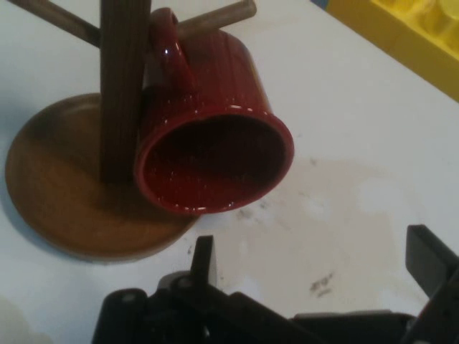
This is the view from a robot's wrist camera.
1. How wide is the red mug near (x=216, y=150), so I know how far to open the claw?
0.081 m
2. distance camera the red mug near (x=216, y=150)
0.333 m
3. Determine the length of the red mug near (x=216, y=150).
0.123 m
